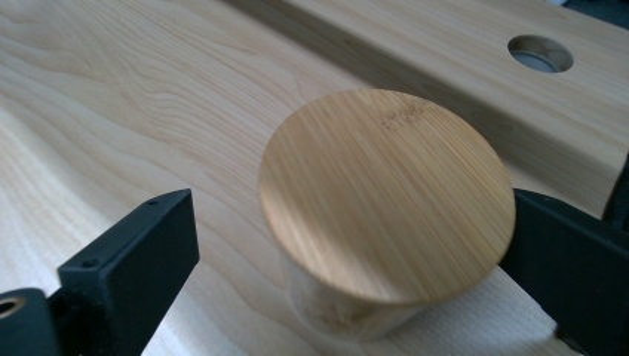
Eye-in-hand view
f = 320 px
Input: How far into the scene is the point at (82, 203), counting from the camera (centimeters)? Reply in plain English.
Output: The camera is separated from the point at (82, 203) by 17.8cm.
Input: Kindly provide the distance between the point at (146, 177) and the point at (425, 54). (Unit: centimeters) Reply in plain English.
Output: Going straight from the point at (146, 177) to the point at (425, 54) covers 22.6cm.
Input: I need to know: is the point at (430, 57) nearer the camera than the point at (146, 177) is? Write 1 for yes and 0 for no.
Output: 0
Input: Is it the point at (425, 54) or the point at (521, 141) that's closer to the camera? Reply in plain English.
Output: The point at (425, 54) and the point at (521, 141) differ in depth, and the closer of them is the point at (521, 141).
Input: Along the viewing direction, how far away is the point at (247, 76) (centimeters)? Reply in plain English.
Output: The picture puts the point at (247, 76) at a depth of 24.0cm.
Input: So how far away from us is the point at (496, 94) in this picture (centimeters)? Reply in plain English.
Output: The camera is separated from the point at (496, 94) by 23.8cm.
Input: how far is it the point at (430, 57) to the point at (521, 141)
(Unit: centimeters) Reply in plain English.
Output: In the real scene, the point at (430, 57) and the point at (521, 141) are separated by 9.7cm, point to point.
